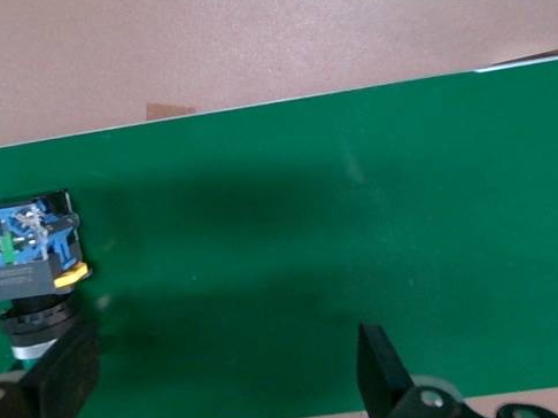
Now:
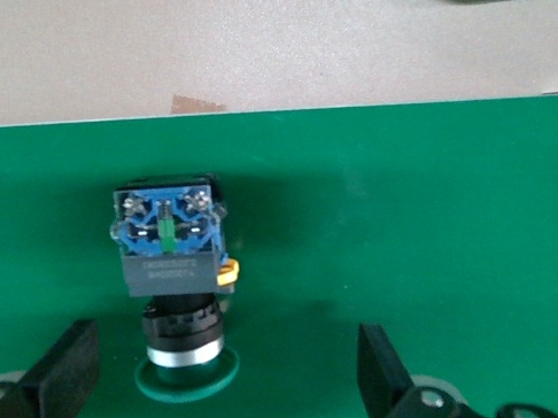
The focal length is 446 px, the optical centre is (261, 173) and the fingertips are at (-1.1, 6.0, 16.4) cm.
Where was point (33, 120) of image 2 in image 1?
[25, 139]
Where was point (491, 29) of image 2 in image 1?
[436, 9]
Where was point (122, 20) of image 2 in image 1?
[93, 39]
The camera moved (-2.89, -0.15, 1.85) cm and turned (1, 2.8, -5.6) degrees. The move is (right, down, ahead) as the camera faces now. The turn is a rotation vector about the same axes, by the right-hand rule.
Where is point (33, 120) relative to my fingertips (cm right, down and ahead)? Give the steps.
In image 1: (25, 139)
Lens distortion: small
Corrected for the turn = (25, 139) rotated by (-1, -2.8, 5.6) degrees = (1, 121)
Disparity in x = 1 - 33 = -32 px
Pixels from centre = 1 - 261 = -260 px
Depth = (focal length * move right - pixels from centre * move ahead) / disparity = (446 * (-2.89) - (-260) * 1.85) / (-32) = (-1288.94 - (-481)) / (-32) = -807.94 / (-32) = 25.2 cm
Right of the camera = (x - centre x) * depth / focal length = (33 - 261) * 25.2 / 446 = -12.9 cm
Down from the camera = (y - centre y) * depth / focal length = (120 - 173) * 25.2 / 446 = -3.0 cm
Offset = (right, down, depth) - fingertips = (-12.9, -3.0, 25.2) - (-1.1, 6.0, 16.4) = (-11.8, -9.0, 8.8) cm
Between the fingers? no
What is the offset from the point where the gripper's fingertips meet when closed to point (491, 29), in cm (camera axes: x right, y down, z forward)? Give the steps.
In image 1: (436, 9)
Lens distortion: small
Corrected for the turn = (436, 9) rotated by (-1, -2.8, 5.6) degrees = (425, 37)
Disparity in x = 425 - 491 = -66 px
Pixels from centre = 425 - 261 = 164 px
Depth = (focal length * move right - pixels from centre * move ahead) / disparity = (446 * (-2.89) - 164 * 1.85) / (-66) = (-1288.94 - 303.4) / (-66) = -1592.34 / (-66) = 24.1 cm
Right of the camera ≈ 12.6 cm
Down from the camera ≈ -7.9 cm
Offset = (right, down, depth) - fingertips = (12.6, -7.9, 24.1) - (-1.1, 6.0, 16.4) = (13.7, -13.9, 7.7) cm
Between the fingers? no
